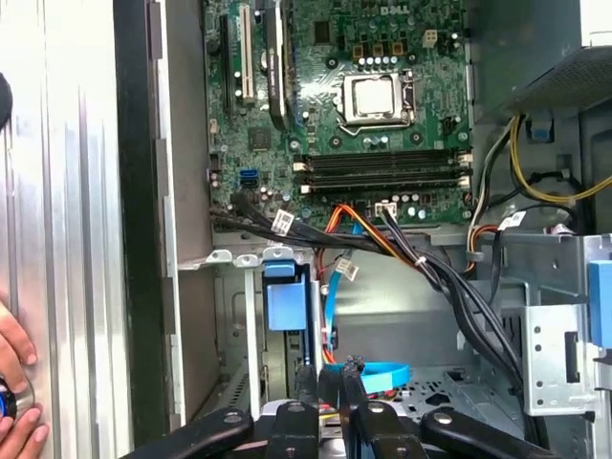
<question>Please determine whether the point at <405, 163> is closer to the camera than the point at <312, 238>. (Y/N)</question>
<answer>N</answer>
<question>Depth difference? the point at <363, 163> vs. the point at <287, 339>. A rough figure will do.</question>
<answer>124 mm</answer>
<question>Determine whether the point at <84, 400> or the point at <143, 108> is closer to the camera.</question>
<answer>the point at <143, 108></answer>
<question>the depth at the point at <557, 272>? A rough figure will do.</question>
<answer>229 mm</answer>
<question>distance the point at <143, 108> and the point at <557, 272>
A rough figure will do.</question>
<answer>259 mm</answer>
